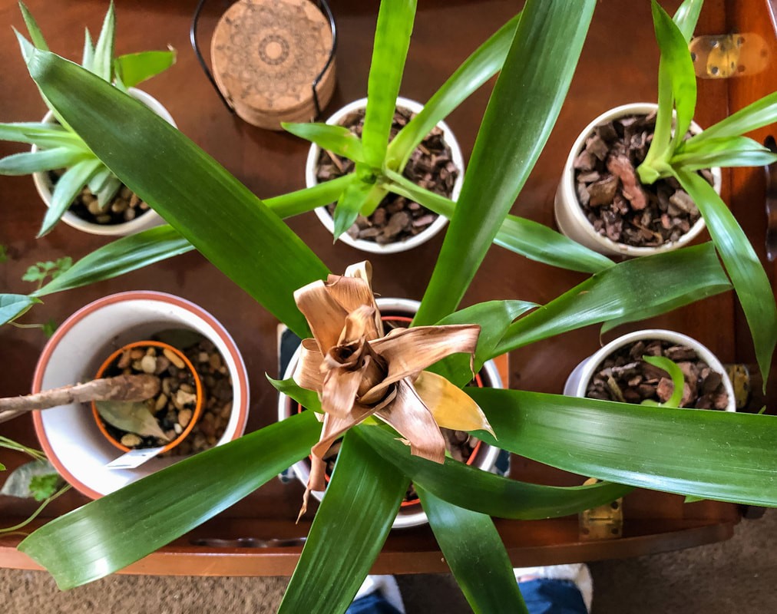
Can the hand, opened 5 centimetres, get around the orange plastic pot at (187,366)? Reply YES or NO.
NO
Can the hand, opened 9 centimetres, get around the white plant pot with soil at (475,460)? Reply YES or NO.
NO
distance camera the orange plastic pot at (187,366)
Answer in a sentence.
The depth at the orange plastic pot at (187,366) is 59.5 centimetres.
